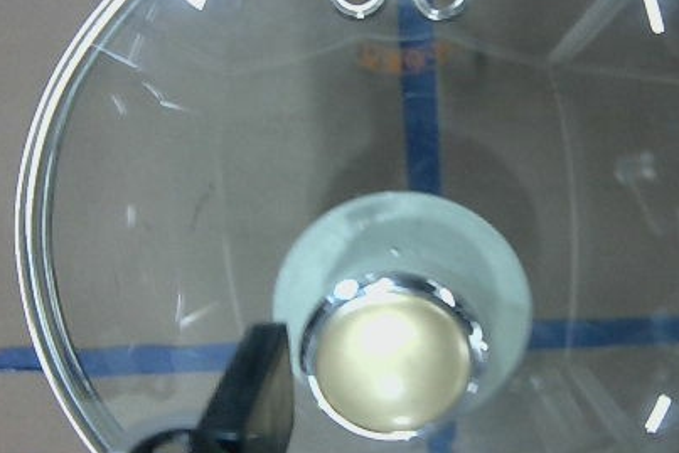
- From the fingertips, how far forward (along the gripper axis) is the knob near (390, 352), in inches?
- 0.8 inches
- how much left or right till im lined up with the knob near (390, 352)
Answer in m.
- 0.023 meters to the left
